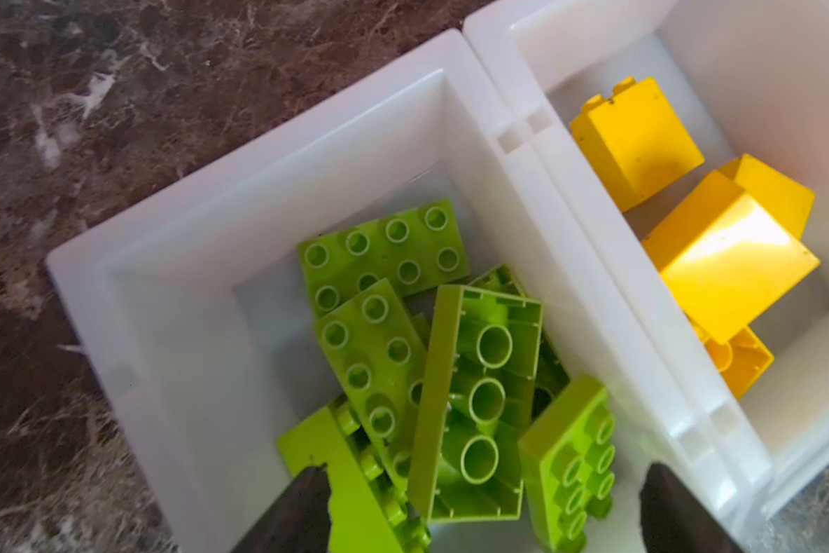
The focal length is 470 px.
Would a line sliding down from the top of the photo reach the yellow brick near (631, 137) before the long lime green brick near (379, 540)?
(1) no (2) yes
-> 2
Suppose the camera faces due south. Is the long lime green brick near (379, 540) on the west or east side of the yellow brick near (631, 137)?
(1) east (2) west
-> 1
To close the sideways distance to the yellow brick near (631, 137), should the arm shift right or left as seen by the wrist camera?
(1) left (2) right
-> 2
